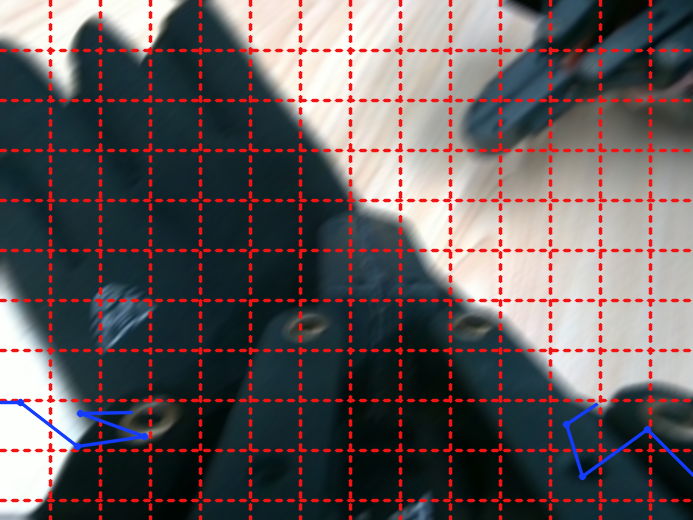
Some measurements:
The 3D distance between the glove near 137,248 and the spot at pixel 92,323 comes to 0.03 metres.
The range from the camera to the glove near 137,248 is 0.15 metres.
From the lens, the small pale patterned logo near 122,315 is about 0.14 metres away.
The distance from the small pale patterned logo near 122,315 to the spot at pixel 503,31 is 0.27 metres.
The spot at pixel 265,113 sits 0.19 metres from the camera.
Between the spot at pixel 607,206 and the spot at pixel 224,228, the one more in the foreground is the spot at pixel 224,228.
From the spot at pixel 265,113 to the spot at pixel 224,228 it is 0.05 metres.
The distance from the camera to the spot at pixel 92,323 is 0.13 metres.
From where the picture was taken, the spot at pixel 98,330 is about 0.13 metres away.
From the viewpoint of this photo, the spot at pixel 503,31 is 0.29 metres away.
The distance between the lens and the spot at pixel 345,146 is 0.21 metres.
